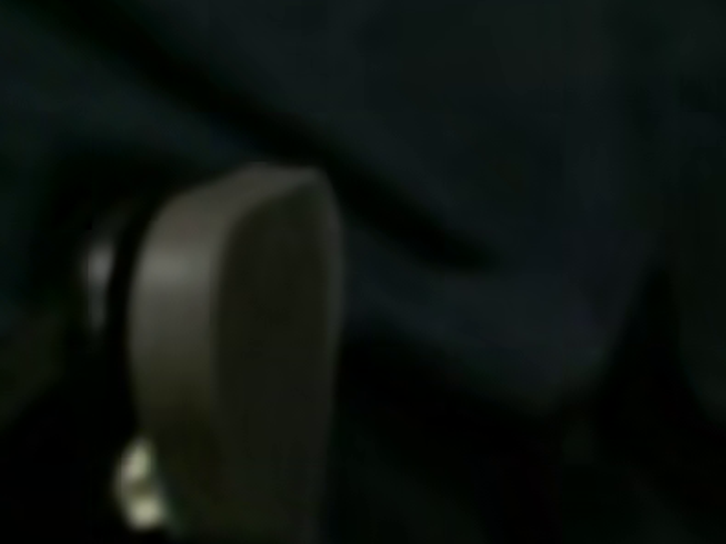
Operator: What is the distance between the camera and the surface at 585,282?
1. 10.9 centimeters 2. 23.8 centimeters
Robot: 2. 23.8 centimeters
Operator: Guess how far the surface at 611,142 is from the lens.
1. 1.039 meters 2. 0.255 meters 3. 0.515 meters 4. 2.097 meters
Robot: 2. 0.255 meters
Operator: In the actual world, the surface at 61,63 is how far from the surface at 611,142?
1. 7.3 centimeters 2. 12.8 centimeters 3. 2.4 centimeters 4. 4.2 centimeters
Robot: 2. 12.8 centimeters
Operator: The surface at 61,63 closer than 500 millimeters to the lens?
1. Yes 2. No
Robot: 1. Yes
